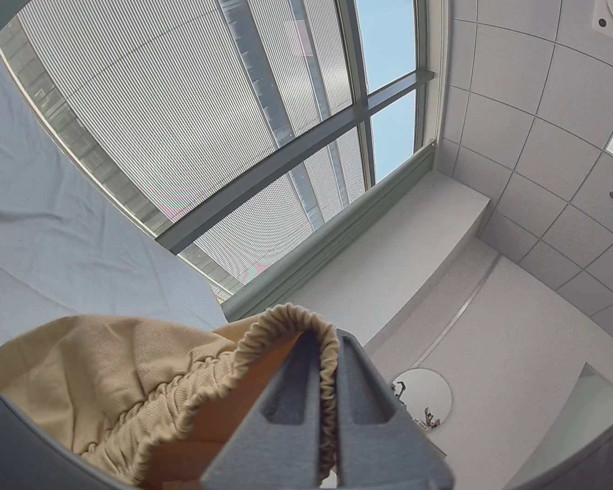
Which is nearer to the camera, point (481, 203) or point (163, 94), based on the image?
point (163, 94)

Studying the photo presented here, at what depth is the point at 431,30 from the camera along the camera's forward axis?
1385 mm

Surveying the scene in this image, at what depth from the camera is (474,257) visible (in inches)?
101.50

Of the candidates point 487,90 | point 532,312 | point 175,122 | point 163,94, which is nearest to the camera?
point 163,94

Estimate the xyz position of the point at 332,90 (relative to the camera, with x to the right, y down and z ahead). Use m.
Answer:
(0.173, -1.064, 1.423)

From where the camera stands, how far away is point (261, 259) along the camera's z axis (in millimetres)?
1893

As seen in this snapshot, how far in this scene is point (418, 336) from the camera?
235.2cm

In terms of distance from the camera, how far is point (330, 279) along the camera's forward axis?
2.19 m

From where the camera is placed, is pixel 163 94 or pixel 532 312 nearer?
pixel 163 94

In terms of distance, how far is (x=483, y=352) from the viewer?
205.0 centimetres

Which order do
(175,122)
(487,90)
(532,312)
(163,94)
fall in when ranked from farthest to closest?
(532,312), (487,90), (175,122), (163,94)

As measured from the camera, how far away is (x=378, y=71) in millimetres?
1532

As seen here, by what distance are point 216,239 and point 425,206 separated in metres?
2.08

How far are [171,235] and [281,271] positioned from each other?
0.87 meters

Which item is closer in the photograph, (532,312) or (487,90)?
(487,90)

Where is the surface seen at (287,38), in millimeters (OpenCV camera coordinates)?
(-123, -1119, 1010)

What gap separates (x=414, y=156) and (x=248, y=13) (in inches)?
78.67

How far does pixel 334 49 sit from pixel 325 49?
3.11 inches

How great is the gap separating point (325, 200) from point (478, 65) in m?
1.75

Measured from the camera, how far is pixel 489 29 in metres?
1.00

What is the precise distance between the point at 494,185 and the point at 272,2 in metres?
2.51

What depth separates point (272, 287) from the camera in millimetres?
1926

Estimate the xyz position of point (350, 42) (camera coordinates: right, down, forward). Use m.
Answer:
(0.269, -1.289, 1.178)
